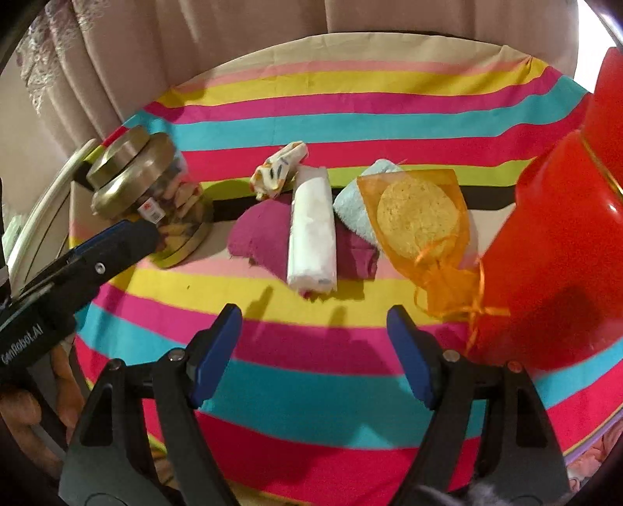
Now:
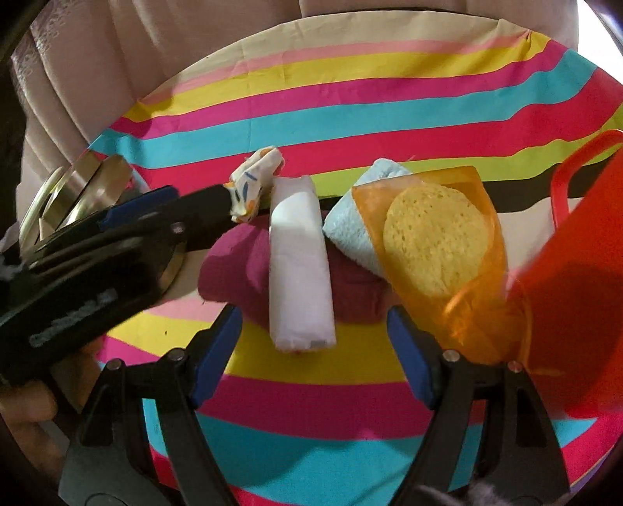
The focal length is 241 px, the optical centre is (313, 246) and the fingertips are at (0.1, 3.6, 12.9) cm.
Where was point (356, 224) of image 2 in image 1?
[357, 202]
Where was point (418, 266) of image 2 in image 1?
[400, 234]
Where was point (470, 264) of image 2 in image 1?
[440, 237]
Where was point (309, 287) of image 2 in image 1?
[319, 245]
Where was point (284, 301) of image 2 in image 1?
[299, 255]
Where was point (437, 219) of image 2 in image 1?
[417, 203]
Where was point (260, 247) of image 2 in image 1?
[282, 217]
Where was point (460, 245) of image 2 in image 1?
[433, 224]
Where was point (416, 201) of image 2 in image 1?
[403, 189]
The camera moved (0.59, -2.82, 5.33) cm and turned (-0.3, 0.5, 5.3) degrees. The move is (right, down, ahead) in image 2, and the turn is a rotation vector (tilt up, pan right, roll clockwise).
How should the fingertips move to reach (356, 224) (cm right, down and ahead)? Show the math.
Match in image 1: (357, 202)
Lens distortion: small
Corrected for the turn = (357, 202) rotated by (0.3, -0.5, -5.3) degrees = (351, 197)
Parallax in y = 197 - 224 = -27 px
Pixels from centre = 197 - 246 = -49 px
Depth = (focal length * move down - pixels from centre * move ahead) / parallax = (241 * (-2.82) - (-49) * 5.33) / (-27) = (-679.62 - (-261.17)) / (-27) = -418.45 / (-27) = 15.5 cm
Right of the camera = (x - centre x) * depth / focal length = (356 - 313) * 15.5 / 241 = 2.8 cm
Down from the camera = (y - centre y) * depth / focal length = (224 - 246) * 15.5 / 241 = -1.4 cm
Offset = (right, down, depth) - fingertips = (2.8, -1.4, 15.5) - (0.1, 3.6, 12.9) = (2.7, -5.0, 2.6) cm
Between the fingers? no
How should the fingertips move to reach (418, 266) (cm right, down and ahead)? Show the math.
Match in image 1: (400, 234)
Lens distortion: too large to triangulate
Depth by eye ~ 12.7 cm
Right of the camera ~ 6.0 cm
Down from the camera ~ 1.1 cm
Offset = (right, down, depth) - fingertips = (6.0, 1.1, 12.7) - (0.1, 3.6, 12.9) = (5.9, -2.5, -0.2) cm
Between the fingers? no
